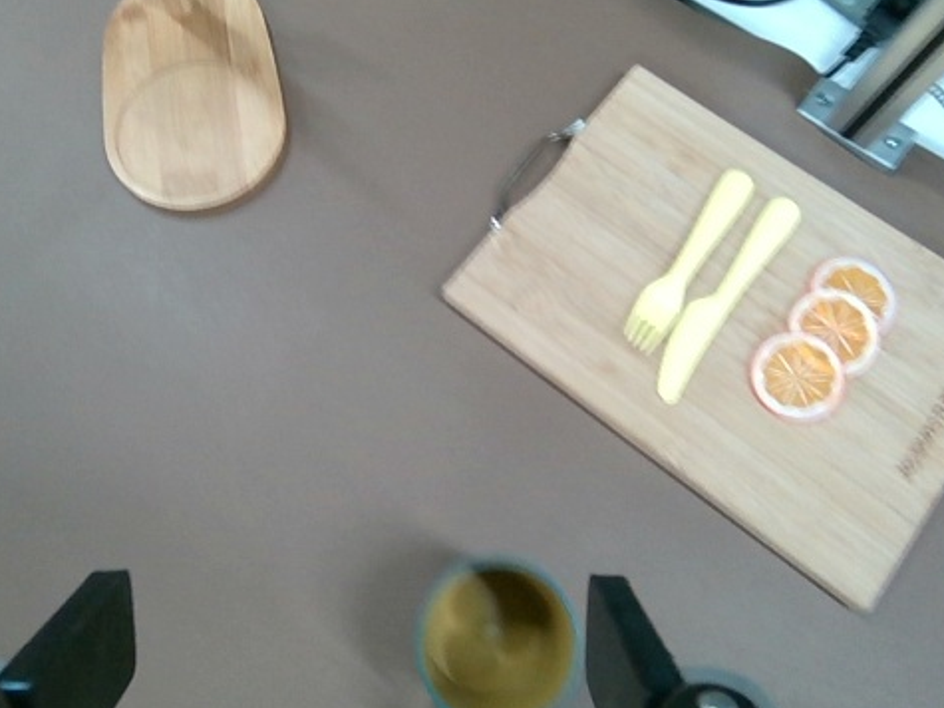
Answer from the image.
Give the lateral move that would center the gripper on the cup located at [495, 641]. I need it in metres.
Roughly 0.059 m to the right for the cup located at [495, 641].
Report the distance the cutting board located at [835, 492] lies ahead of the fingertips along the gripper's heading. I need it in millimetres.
Still 310 mm.
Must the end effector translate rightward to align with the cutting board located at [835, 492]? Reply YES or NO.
YES.
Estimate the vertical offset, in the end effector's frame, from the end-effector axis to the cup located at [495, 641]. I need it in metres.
The up/down offset of the cup located at [495, 641] from the tool axis, in the gripper frame, is 0.138 m down.
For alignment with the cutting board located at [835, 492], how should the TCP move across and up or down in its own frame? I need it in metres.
In gripper coordinates, pointing the fingers straight at the cutting board located at [835, 492] calls for a shift of 0.278 m to the right and 0.069 m down.
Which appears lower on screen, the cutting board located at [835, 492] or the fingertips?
The fingertips are lower in the image.
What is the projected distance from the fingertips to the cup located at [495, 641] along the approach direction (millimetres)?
The cup located at [495, 641] is 257 mm ahead.
